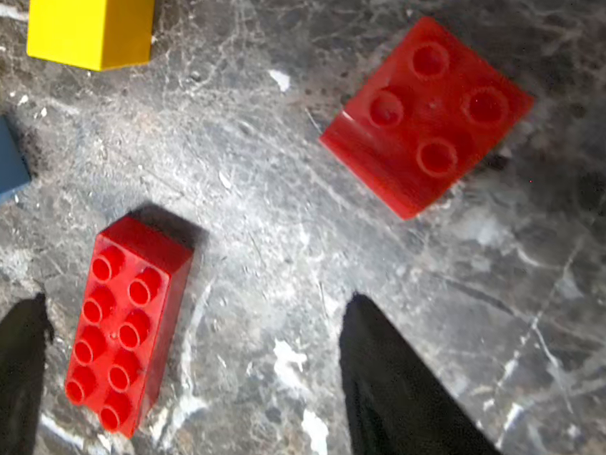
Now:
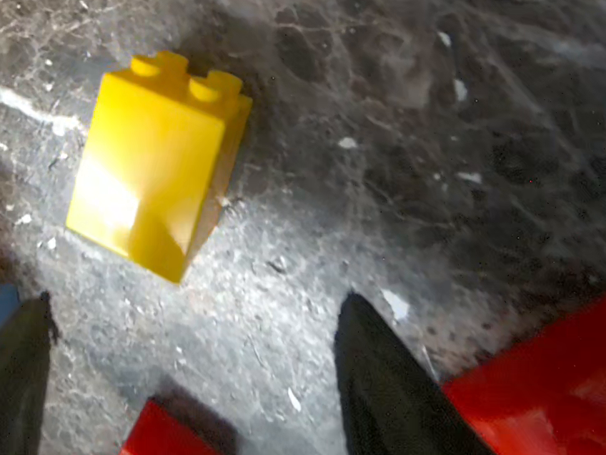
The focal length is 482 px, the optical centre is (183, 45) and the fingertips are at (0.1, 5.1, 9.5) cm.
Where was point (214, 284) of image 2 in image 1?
[155, 105]
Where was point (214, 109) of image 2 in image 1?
out of view
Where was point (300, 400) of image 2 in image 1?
[229, 180]
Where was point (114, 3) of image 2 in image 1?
out of view
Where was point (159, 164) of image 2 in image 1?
out of view
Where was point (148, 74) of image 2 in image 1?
out of view
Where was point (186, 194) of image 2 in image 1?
[95, 2]
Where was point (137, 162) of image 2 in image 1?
out of view
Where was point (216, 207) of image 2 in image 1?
[147, 43]
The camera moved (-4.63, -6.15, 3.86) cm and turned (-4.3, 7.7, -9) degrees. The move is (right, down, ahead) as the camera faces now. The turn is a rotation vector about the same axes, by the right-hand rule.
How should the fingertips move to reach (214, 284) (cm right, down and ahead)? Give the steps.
Match in image 1: (155, 105)
Lens distortion: small
Without the rotation = (155, 105) rotated by (4.3, -7.7, 9) degrees = (83, 59)
Shift in y = 59 - 284 = -225 px
Pixels from centre = 59 - 45 = 14 px
Depth = (focal length * move down - pixels from centre * move ahead) / shift = (482 * (-6.15) - 14 * 3.86) / (-225) = (-2964.3 - 54.04) / (-225) = -3018.34 / (-225) = 13.4 cm
Right of the camera: about 0.8 cm
Down from the camera: about 6.2 cm
From the fingertips = (right, down, depth) - fingertips = (0.8, 6.2, 13.4) - (0.1, 5.1, 9.5) = (0.7, 1.1, 3.9) cm
Between the fingers? no
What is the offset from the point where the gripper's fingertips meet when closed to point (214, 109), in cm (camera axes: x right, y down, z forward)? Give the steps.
Match in image 1: out of view, so can't triangulate
Depth by eye: about 10.9 cm
Right of the camera = (x - centre x) * depth / focal length = (214 - 183) * 10.9 / 482 = 0.7 cm
Down from the camera = (y - centre y) * depth / focal length = (109 - 45) * 10.9 / 482 = 1.4 cm
From the fingertips = (right, down, depth) - fingertips = (0.7, 1.4, 10.9) - (0.1, 5.1, 9.5) = (0.6, -3.7, 1.4) cm
Between the fingers? no
